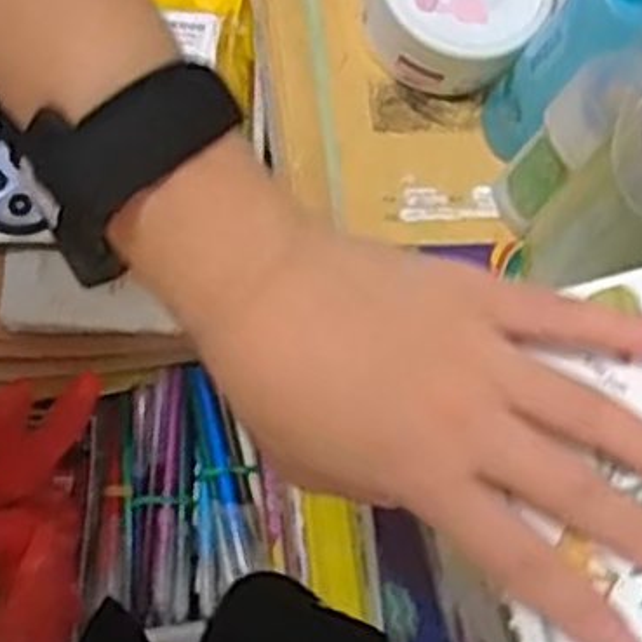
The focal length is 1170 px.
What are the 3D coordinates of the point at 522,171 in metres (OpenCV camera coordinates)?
(0.103, -0.077, 0.604)

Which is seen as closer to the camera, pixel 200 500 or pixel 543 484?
pixel 543 484

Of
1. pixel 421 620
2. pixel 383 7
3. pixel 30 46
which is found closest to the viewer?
pixel 30 46

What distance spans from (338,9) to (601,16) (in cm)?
20.3

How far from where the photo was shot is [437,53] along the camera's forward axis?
60.9 cm

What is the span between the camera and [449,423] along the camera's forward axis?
13.21 inches

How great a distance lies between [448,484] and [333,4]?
40.8 cm

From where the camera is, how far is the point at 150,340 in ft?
2.28

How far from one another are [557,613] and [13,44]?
0.22m

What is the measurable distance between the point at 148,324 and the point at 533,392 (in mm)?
380

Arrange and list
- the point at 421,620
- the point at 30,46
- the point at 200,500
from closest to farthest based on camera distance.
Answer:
the point at 30,46
the point at 421,620
the point at 200,500

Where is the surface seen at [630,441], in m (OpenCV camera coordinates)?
(0.089, 0.034, 0.351)

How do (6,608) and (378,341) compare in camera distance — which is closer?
(378,341)

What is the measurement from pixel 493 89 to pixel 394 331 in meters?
0.34

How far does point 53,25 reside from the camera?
0.32 metres

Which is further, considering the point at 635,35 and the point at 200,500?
the point at 200,500

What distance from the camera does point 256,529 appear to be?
0.70m

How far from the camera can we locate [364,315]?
1.099 feet

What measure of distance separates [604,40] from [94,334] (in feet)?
1.11

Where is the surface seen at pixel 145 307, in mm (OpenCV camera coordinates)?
(-103, -9, 686)

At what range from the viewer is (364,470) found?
0.34 metres

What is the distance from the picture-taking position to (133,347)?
699mm

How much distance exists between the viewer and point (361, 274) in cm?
34.0
